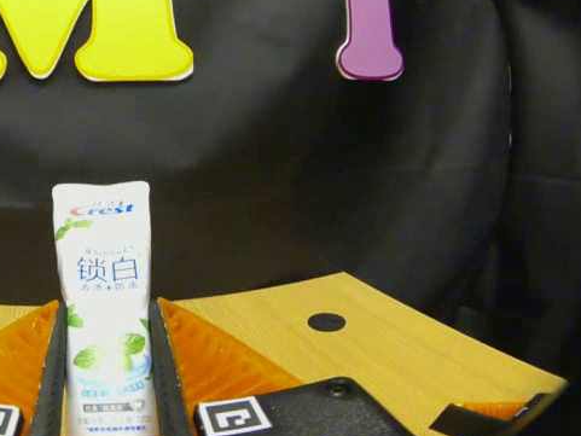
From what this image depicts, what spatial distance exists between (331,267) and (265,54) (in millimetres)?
392

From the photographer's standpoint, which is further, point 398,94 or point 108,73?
point 398,94

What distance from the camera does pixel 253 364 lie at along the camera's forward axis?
0.344 ft

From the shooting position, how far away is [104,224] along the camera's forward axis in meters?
0.12

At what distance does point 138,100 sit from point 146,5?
13.6 centimetres

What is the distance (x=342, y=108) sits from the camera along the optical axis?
1.766ft

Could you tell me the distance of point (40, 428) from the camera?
0.06 m

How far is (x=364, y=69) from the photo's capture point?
529mm

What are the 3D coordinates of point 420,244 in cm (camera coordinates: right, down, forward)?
(26.4, 6.8, 73.5)

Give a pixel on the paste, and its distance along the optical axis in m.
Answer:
[104, 327], 0.111 m

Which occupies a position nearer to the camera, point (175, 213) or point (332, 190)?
point (175, 213)

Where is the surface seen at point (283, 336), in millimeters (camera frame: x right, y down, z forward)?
(4, 167, 474)

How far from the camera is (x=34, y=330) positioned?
102mm

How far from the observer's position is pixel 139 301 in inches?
4.74

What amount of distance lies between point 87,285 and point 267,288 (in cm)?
49.8

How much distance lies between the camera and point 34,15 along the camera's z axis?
1.000ft

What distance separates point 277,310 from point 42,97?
1.441ft

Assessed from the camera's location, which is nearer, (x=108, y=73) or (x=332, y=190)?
(x=108, y=73)
